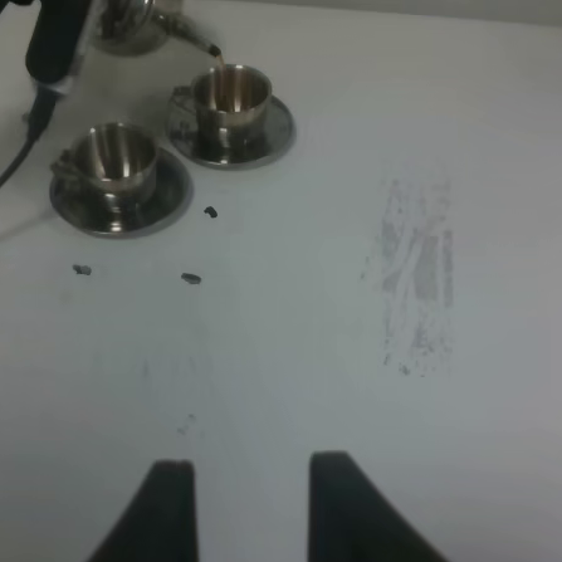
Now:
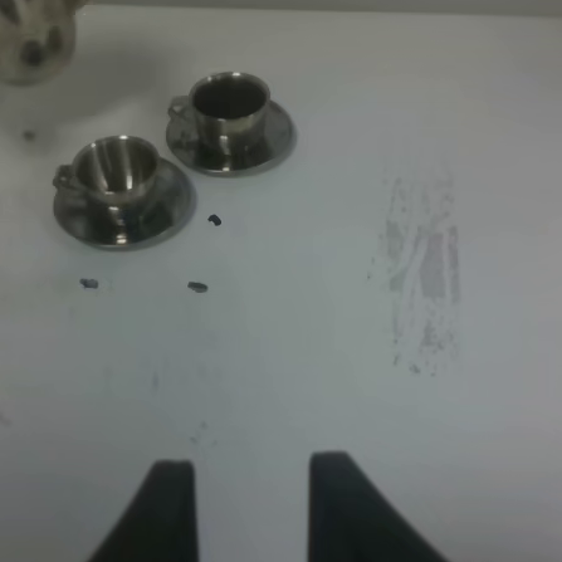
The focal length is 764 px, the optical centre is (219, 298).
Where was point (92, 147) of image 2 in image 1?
[91, 133]
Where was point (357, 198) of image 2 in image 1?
[354, 197]
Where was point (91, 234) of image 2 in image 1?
[86, 221]
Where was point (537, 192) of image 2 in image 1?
[533, 200]
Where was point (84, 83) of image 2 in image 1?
[85, 68]
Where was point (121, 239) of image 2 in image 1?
[116, 227]
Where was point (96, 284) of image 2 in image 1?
[89, 271]
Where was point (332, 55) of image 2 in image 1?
[335, 53]
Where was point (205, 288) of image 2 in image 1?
[198, 280]
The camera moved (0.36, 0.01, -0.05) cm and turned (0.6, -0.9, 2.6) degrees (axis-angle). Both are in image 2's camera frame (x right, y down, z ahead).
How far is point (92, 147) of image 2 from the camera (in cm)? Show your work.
Match in image 1: (91, 133)
Lens distortion: small
Without the rotation = (91, 133) rotated by (-0.6, 0.9, -2.6) degrees = (96, 147)
Parallax in x = 96 − 92 = 4 px, too small to triangulate
Depth ≈ 51.5 cm
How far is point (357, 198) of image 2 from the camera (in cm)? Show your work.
Match in image 1: (354, 197)
Lens distortion: small
Without the rotation = (354, 197) rotated by (-0.6, 0.9, -2.6) degrees = (362, 199)
Parallax in x = 362 − 357 = 5 px, too small to triangulate
Depth ≈ 53.2 cm
